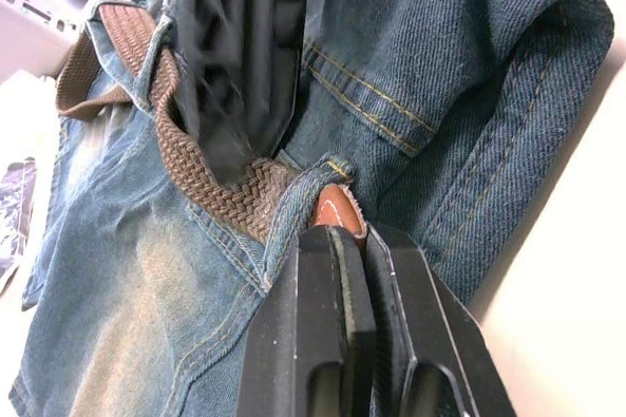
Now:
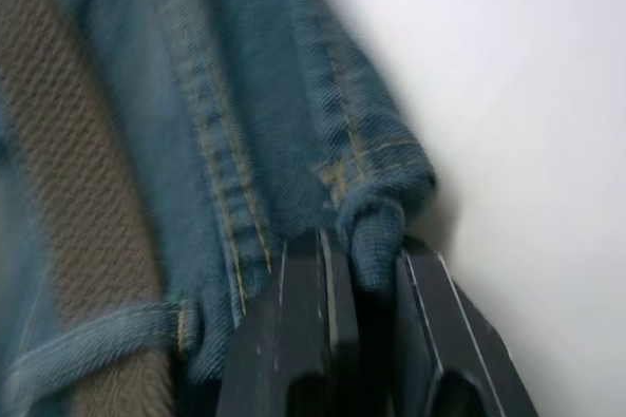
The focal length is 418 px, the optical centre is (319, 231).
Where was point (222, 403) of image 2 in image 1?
on the gripper
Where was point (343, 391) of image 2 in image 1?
on the gripper
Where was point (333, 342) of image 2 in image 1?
on the gripper
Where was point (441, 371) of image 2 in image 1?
on the gripper
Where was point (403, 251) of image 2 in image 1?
on the gripper
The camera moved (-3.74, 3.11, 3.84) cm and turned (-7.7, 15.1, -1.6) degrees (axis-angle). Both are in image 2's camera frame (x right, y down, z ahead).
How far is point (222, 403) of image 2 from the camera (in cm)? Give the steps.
In image 1: it moves with the camera, so can't triangulate
Depth ≈ 5.8 cm
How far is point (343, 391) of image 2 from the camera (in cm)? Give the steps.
In image 1: it moves with the camera, so can't triangulate
Depth ≈ 6.5 cm
